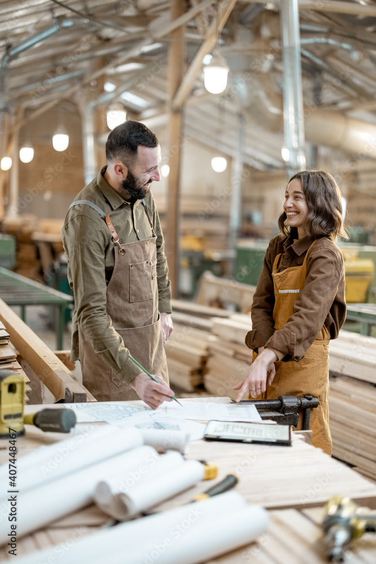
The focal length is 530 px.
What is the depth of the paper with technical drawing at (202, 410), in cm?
197.4
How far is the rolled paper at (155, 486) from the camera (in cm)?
124.6
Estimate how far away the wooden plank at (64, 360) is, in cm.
350.2
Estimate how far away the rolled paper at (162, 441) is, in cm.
156.2
